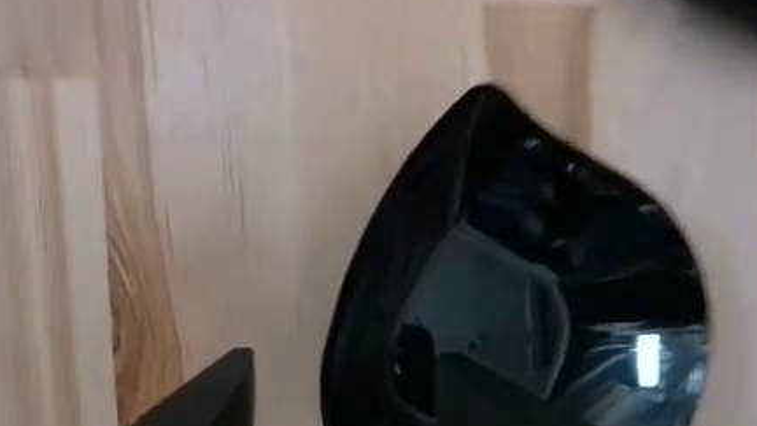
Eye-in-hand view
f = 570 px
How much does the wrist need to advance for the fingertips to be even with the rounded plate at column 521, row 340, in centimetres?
about 1.9 centimetres
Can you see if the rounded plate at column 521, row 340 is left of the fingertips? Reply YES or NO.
NO
